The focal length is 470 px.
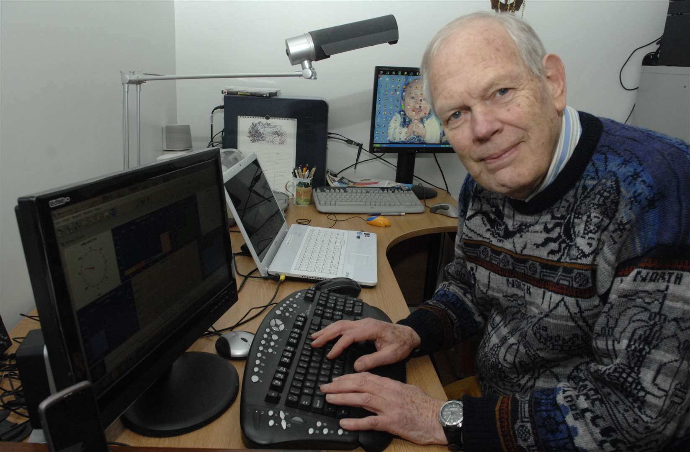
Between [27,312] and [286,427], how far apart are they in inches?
30.7

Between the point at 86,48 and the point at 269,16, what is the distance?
36.5 inches

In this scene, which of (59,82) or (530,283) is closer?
(530,283)

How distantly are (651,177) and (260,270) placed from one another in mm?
868

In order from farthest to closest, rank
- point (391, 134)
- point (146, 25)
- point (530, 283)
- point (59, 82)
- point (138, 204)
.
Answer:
point (391, 134), point (146, 25), point (59, 82), point (530, 283), point (138, 204)

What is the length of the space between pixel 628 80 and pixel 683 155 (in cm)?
176

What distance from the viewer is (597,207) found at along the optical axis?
0.80 m

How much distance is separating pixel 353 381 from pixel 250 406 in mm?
163

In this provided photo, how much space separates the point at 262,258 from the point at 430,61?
0.64 metres

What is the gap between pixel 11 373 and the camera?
822 mm

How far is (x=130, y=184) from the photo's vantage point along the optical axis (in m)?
0.62

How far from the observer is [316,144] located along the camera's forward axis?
193 centimetres

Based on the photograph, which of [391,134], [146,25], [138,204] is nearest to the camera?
[138,204]

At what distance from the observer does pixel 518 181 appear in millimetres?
850

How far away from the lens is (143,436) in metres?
0.70

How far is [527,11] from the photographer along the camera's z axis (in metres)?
2.11

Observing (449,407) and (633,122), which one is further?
(633,122)

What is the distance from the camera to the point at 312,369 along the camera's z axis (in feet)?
2.61

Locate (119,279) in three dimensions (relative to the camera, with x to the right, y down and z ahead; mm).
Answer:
(-295, 70, 620)

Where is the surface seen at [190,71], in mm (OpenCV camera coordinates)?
(-671, -671, 2061)

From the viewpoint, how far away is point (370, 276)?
1231 mm

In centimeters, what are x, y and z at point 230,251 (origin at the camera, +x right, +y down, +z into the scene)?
(-22, 5, 91)

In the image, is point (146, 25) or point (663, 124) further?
point (663, 124)
